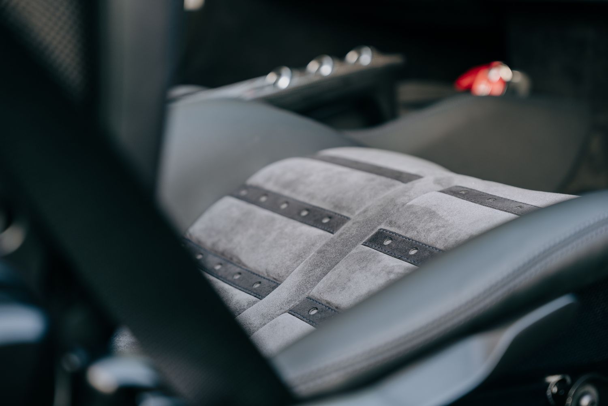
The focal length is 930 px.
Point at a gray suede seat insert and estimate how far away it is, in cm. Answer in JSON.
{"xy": [339, 232], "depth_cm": 91.6}
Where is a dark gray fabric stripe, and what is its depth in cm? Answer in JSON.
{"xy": [292, 208], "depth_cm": 98.5}
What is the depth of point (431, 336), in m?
0.659
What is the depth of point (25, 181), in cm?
56.8
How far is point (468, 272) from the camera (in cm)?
67.6
